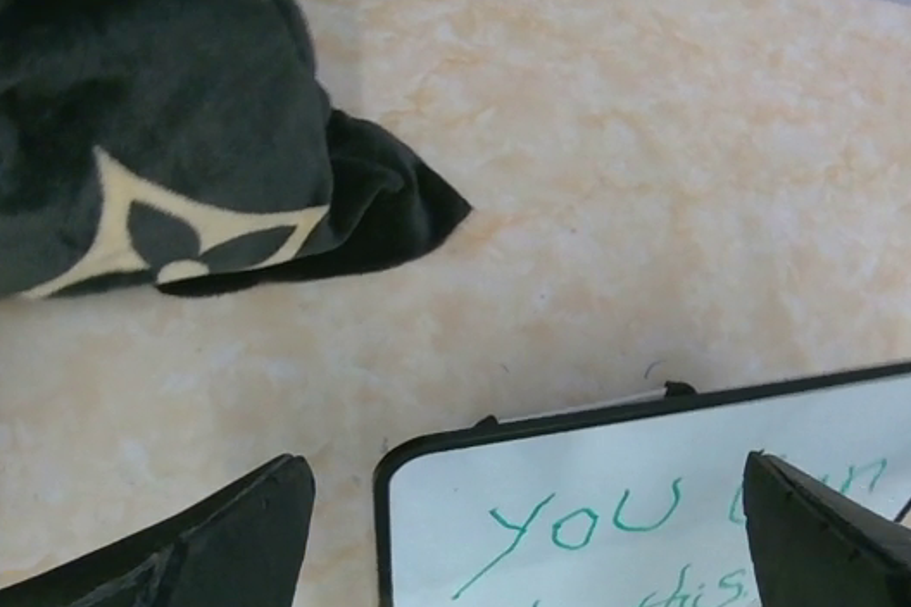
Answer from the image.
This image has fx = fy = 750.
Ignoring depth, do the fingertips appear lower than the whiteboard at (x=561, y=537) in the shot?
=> no
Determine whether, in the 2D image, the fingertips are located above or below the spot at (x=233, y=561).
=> above
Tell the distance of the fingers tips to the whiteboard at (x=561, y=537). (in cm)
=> 18.7 cm
